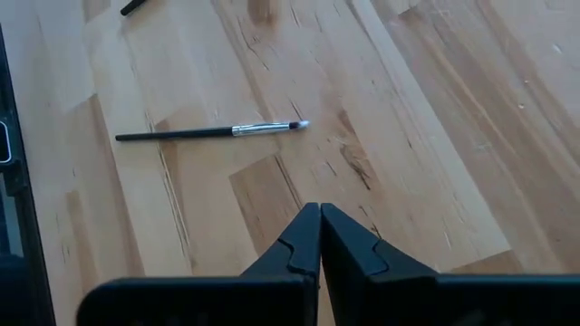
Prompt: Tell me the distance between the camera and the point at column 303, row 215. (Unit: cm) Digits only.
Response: 9.3

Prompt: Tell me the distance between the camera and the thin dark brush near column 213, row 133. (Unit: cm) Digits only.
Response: 20.2

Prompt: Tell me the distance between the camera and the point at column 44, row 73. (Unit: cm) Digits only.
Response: 26.9

